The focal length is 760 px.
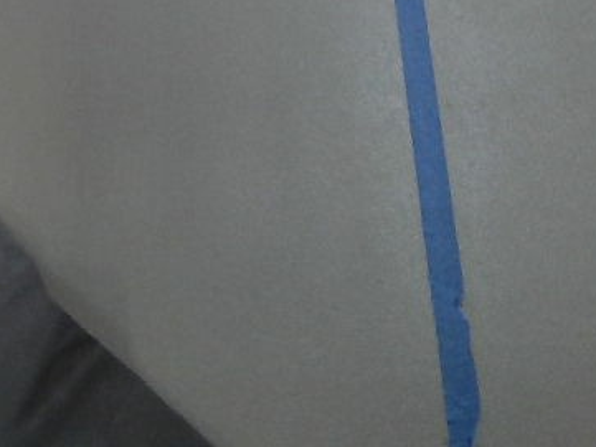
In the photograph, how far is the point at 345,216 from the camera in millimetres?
256

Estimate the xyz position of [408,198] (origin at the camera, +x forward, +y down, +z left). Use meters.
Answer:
(0.257, -0.008, -0.036)

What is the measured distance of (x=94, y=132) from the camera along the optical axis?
0.275 meters

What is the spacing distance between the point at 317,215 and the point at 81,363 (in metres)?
0.091

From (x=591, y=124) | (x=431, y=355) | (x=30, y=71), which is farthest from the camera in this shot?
(x=30, y=71)

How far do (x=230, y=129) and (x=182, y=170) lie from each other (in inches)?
0.90

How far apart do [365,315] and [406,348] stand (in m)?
0.016

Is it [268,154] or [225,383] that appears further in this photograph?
[268,154]

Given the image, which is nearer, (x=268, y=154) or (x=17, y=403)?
(x=17, y=403)

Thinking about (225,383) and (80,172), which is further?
(80,172)

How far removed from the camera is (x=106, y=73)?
0.932 ft

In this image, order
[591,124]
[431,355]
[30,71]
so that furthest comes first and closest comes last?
[30,71]
[591,124]
[431,355]

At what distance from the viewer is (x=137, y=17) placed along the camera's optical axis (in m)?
0.292

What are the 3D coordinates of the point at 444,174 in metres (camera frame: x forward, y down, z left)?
(0.259, -0.017, -0.048)

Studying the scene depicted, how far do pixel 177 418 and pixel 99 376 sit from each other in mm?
29

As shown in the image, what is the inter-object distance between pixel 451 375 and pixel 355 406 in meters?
0.030

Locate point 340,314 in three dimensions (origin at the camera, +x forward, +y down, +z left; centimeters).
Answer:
(24.4, 2.9, -1.3)

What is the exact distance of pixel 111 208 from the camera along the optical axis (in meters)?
0.264

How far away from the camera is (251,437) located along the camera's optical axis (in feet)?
0.763

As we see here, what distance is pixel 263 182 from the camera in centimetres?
26.3

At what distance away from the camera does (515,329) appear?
239 millimetres

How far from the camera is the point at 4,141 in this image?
277mm
